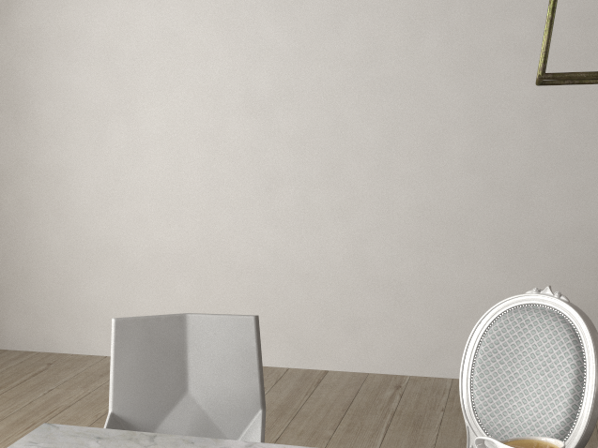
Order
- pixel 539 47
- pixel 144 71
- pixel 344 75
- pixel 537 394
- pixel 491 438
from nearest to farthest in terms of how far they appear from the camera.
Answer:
pixel 491 438 < pixel 537 394 < pixel 539 47 < pixel 344 75 < pixel 144 71

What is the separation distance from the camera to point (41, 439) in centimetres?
170

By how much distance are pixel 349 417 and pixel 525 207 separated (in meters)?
1.19

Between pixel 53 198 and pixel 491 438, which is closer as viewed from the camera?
pixel 491 438

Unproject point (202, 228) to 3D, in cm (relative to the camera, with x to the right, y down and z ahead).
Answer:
(-47, 2, 403)

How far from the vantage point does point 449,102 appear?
3.65 meters

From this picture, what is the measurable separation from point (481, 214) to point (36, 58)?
2294mm

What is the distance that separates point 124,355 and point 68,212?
2.32m

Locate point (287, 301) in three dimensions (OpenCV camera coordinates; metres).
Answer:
(-0.05, 0.37, 3.97)

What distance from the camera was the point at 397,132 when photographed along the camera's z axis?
373 centimetres

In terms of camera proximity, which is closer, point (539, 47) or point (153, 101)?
point (539, 47)

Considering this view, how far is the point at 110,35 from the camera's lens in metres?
4.02

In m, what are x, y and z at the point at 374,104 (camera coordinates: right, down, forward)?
(0.33, -0.53, 3.73)

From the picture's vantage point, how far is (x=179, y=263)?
409cm

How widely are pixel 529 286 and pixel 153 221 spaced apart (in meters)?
1.81

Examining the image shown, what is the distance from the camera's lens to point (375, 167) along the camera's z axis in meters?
3.77

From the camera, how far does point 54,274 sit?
429 cm

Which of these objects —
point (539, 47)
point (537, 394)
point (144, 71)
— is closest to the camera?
point (537, 394)

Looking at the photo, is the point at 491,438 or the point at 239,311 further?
the point at 239,311

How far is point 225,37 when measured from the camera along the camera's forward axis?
3871mm

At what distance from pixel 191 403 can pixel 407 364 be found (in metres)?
1.96

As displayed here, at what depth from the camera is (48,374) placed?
3.99 m

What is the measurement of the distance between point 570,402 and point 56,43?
3192 millimetres
